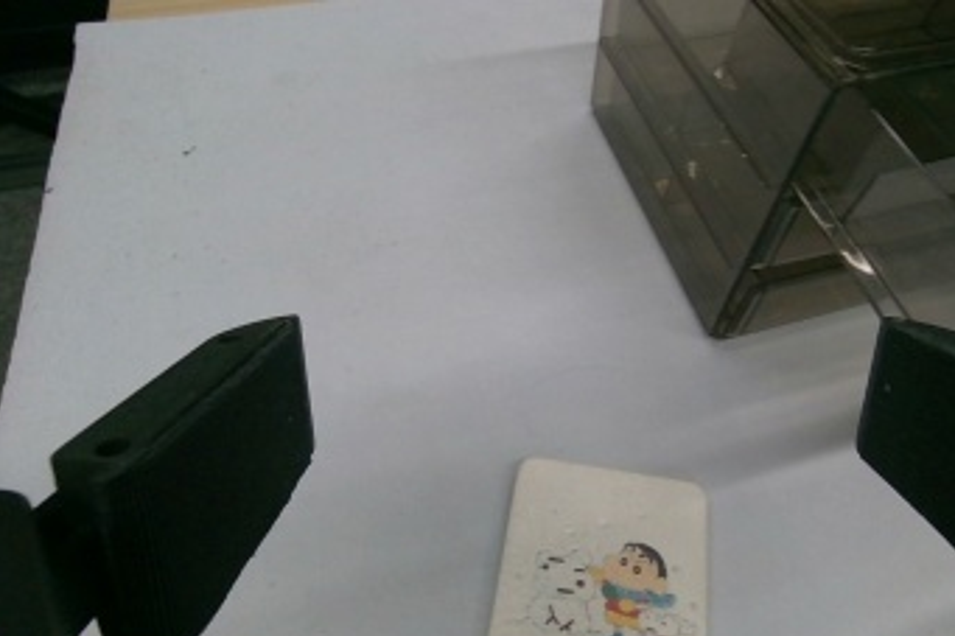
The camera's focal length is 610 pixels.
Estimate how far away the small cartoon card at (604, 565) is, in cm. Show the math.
Actual span ≈ 6.0 cm
Edge pixels: (499, 565), (707, 565)
Span in the image = 707 − 499 = 208 px
Depth = focal length × actual span / span in the image = 610 × 6.0 / 208 = 17.6 cm
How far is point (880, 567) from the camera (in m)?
0.18
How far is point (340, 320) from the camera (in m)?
0.22
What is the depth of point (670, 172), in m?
0.22
